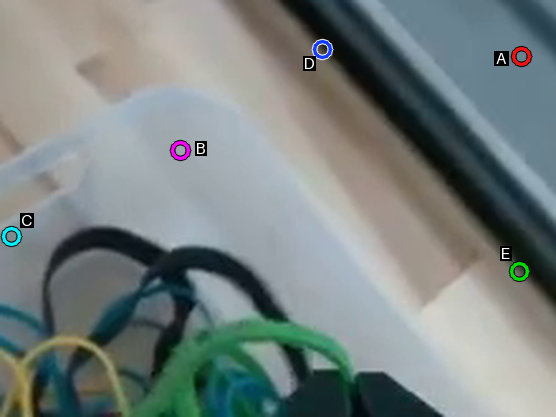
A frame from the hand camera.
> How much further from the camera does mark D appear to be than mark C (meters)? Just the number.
0.078
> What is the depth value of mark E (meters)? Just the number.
0.353
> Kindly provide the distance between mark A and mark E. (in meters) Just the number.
1.404
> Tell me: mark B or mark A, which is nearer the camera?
mark B
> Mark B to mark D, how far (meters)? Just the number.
0.087
